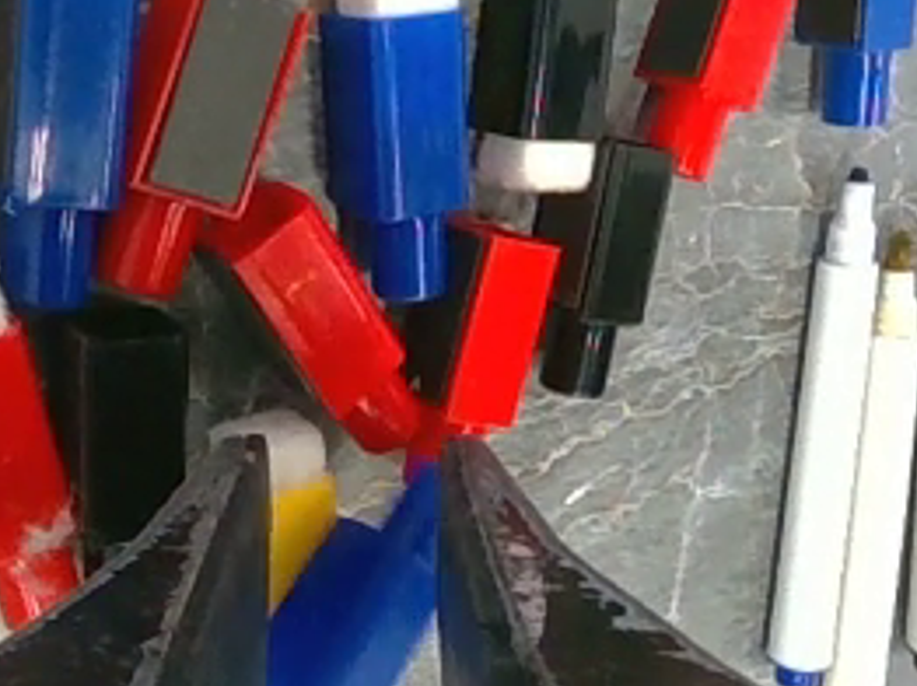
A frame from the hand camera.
Input: Work out how far the blue cap near (43, 243) is from the red cap near (285, 257). In millimeters, please. Just the number.
Output: 26
Input: Grasp planning: width of the red cap near (285, 257) (millimeters)? Just the number.
Output: 11
